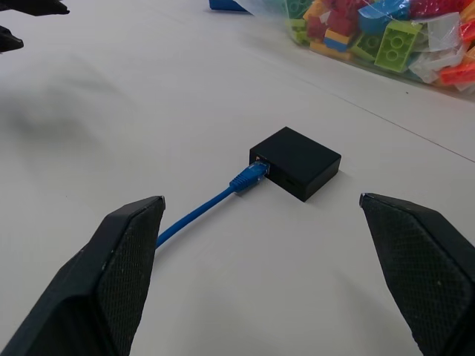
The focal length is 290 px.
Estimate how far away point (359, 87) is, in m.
0.34
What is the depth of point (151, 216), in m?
0.09
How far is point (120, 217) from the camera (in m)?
0.08
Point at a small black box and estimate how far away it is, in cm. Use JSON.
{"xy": [302, 163], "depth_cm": 21.3}
